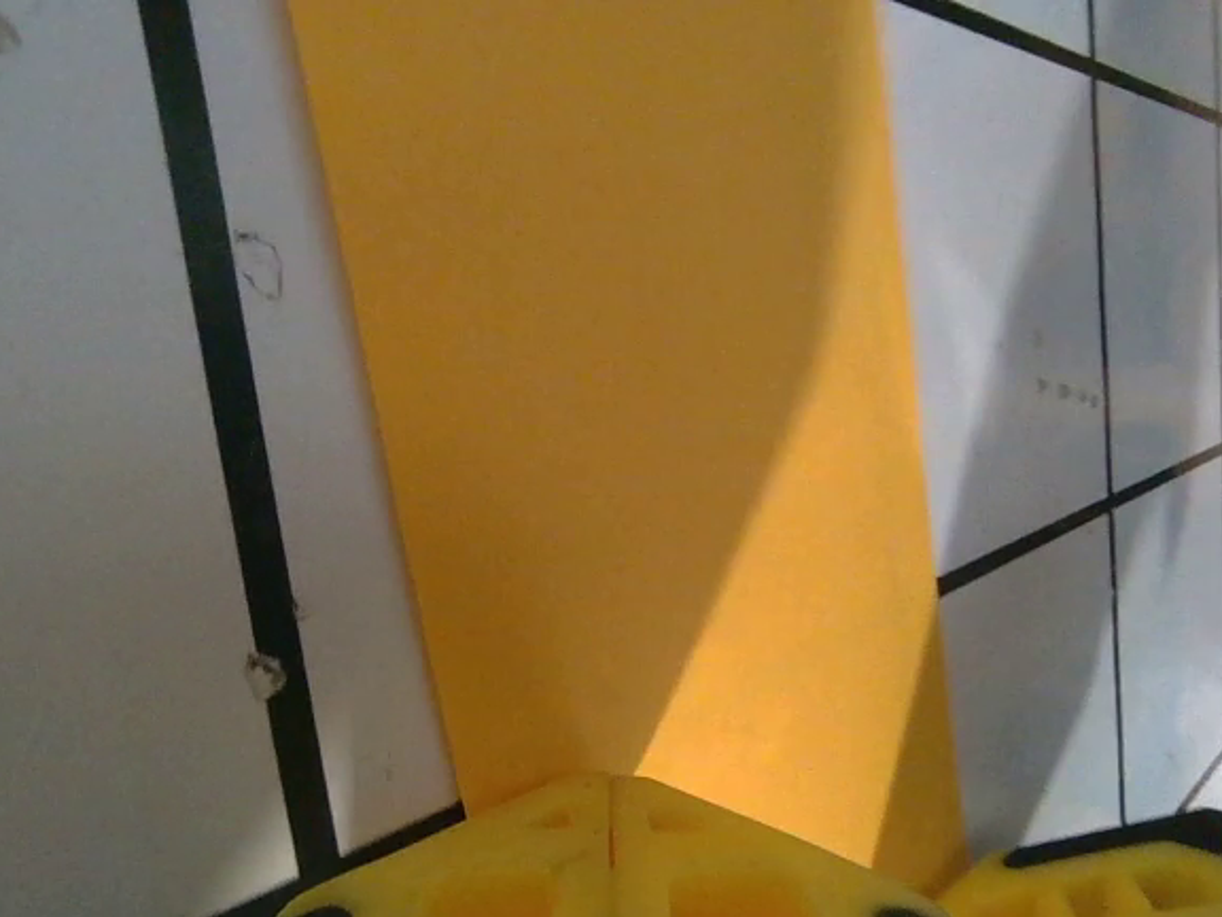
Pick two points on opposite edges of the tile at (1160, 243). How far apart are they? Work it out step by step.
Physical size ≈ 9.5 cm
Edges: (1156, 105), (1169, 465)
Size in pixels = sqrt((1169 - 1156)^2 + (465 - 105)^2) = 360 px
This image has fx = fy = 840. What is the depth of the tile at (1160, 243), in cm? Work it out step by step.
Depth = focal length * physical size / size in pixels = 840 * 9.5 / 360 = 22.2 cm
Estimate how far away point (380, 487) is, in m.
0.080
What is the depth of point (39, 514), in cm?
6.2
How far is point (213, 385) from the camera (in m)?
0.070
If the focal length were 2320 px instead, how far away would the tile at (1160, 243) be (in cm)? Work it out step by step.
Depth = focal length * physical size / size in pixels = 2320 * 9.5 / 360 = 61.2 cm
